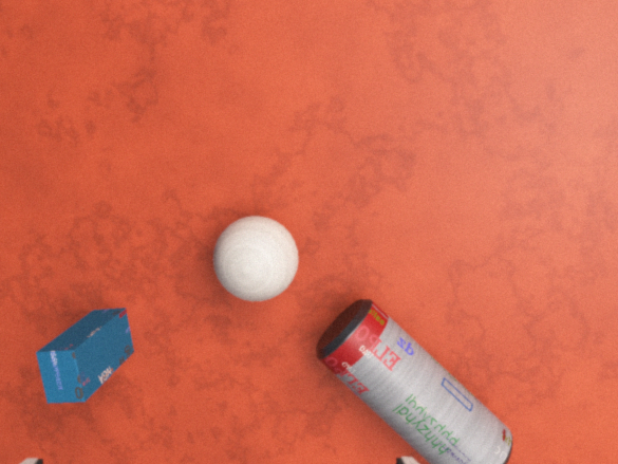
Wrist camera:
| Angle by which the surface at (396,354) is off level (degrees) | 43 degrees |
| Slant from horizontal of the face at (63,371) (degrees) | 0 degrees |
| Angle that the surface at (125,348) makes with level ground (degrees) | 90 degrees |
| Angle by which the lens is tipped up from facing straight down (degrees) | 15 degrees |
